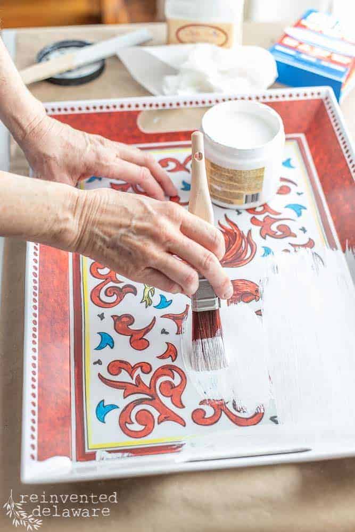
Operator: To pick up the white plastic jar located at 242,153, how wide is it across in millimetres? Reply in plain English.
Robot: A gripper closing on the white plastic jar located at 242,153 needs an opening of about 72 mm.
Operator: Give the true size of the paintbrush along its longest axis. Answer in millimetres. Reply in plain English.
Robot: Physically, the paintbrush is about 196 mm in length.
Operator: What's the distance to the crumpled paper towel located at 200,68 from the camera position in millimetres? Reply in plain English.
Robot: The crumpled paper towel located at 200,68 is at a depth of 955 mm.
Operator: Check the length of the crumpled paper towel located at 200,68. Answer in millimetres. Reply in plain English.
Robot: The physical length of the crumpled paper towel located at 200,68 comes to roughly 170 mm.
